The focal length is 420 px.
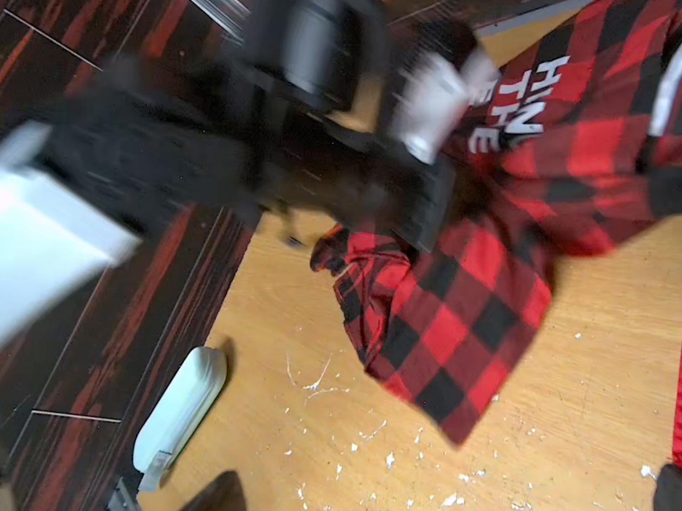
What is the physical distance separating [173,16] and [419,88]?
2.084 ft

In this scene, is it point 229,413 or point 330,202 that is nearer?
point 330,202

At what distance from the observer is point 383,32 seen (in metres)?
0.230

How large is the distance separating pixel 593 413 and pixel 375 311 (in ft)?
0.698

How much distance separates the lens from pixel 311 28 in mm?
221

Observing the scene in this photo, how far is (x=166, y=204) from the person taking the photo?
239 mm

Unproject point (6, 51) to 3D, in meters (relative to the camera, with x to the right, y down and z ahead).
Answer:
(-0.423, -0.253, 0.672)

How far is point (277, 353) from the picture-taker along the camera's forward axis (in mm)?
583

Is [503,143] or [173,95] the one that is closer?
[173,95]

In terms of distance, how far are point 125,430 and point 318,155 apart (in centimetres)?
70.0

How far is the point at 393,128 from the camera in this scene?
270mm

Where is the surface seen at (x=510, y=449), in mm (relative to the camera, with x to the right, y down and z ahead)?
(127, 136, 293)

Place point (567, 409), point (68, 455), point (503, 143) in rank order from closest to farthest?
point (567, 409) → point (503, 143) → point (68, 455)

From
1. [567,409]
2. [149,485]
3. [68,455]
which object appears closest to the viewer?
[567,409]

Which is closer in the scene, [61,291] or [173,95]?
[173,95]

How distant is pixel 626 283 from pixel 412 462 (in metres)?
0.225

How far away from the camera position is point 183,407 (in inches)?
25.26

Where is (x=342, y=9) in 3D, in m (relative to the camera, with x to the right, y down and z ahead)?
(0.003, -0.117, 0.217)

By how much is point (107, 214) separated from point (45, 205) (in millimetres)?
22

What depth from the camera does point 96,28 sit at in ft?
2.342

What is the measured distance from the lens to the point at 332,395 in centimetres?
47.0

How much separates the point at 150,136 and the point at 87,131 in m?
0.024

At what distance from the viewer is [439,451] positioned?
340 millimetres
